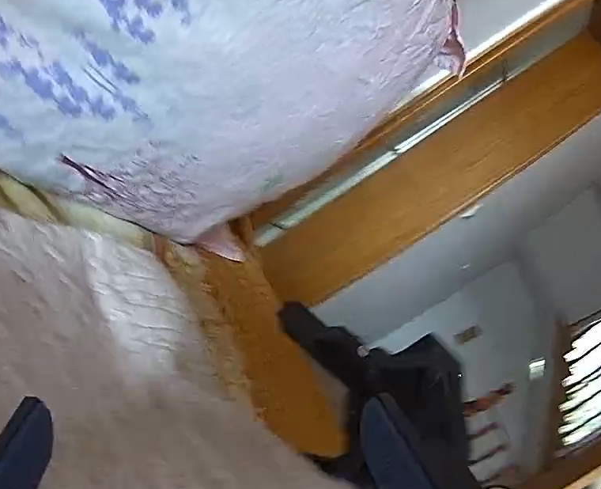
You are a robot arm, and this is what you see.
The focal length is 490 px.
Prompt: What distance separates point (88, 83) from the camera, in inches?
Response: About 8.3 in

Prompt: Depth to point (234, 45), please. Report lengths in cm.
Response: About 23.7 cm

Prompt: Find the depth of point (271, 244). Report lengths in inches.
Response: About 70.1 in

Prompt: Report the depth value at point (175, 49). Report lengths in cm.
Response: About 22.0 cm

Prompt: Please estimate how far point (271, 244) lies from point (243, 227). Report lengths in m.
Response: About 1.147 m

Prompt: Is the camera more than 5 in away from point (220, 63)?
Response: Yep

